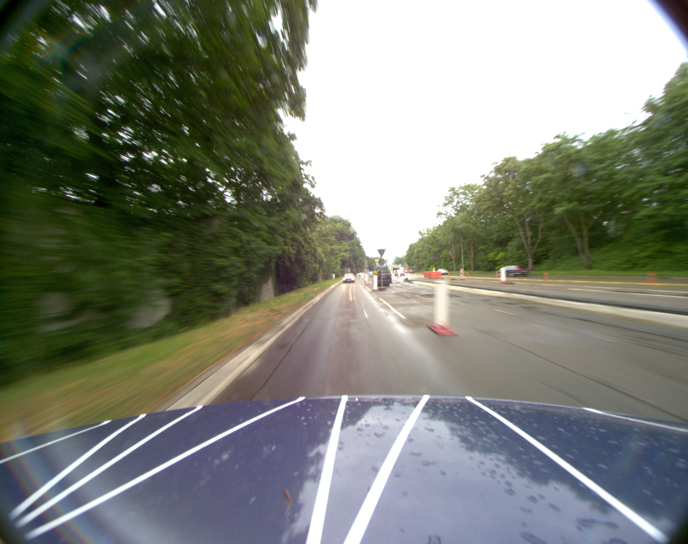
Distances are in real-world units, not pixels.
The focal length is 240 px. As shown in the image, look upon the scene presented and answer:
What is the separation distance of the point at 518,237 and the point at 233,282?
135 ft

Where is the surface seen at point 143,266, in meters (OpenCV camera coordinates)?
(-5.66, -0.24, 6.79)

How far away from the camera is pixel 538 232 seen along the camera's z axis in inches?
1494

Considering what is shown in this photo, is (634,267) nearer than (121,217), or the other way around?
(121,217)

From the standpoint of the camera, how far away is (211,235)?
9055 mm

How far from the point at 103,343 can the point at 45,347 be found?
1199 millimetres

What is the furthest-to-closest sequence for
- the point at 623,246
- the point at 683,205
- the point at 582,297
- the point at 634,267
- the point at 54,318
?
the point at 623,246
the point at 634,267
the point at 683,205
the point at 582,297
the point at 54,318

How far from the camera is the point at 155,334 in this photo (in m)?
7.30

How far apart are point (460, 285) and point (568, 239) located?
56.9ft

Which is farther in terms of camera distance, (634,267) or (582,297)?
(634,267)

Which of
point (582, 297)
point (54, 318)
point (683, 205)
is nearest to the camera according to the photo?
point (54, 318)

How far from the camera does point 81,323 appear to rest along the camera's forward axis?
6.80 m

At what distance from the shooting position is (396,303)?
12.5 metres

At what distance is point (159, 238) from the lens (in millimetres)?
8491

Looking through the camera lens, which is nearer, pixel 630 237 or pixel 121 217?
pixel 121 217

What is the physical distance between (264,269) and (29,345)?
36.8 feet

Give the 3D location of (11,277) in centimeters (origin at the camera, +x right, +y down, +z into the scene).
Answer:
(-684, 6, 495)

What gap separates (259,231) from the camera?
9812mm

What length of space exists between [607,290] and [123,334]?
21.6m

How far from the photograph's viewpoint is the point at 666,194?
57.8ft

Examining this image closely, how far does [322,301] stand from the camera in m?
14.0

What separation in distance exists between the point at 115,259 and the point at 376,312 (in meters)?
8.64

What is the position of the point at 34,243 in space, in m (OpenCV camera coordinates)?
(-7.45, -0.75, 5.78)
